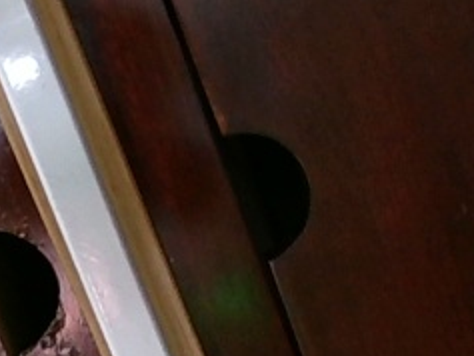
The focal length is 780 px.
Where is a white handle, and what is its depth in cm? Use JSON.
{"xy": [9, 25], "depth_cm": 19.0}
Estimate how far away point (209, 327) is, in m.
0.241
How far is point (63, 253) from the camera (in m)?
0.224
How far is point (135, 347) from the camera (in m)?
0.207
